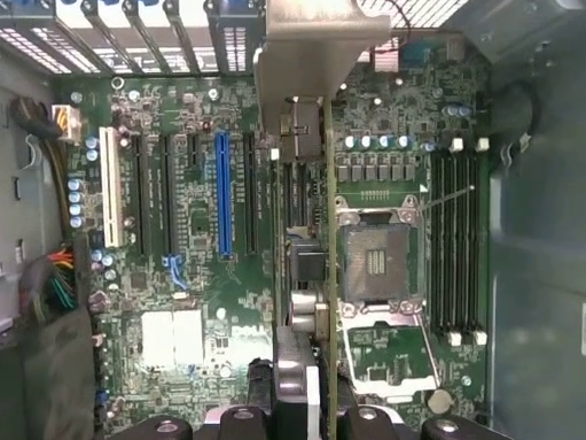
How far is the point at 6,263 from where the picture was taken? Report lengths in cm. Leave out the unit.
25.5
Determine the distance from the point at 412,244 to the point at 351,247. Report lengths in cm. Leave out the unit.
4.8
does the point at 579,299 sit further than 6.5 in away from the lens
yes
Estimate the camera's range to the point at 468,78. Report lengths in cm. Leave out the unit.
35.5
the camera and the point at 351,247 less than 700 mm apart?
yes
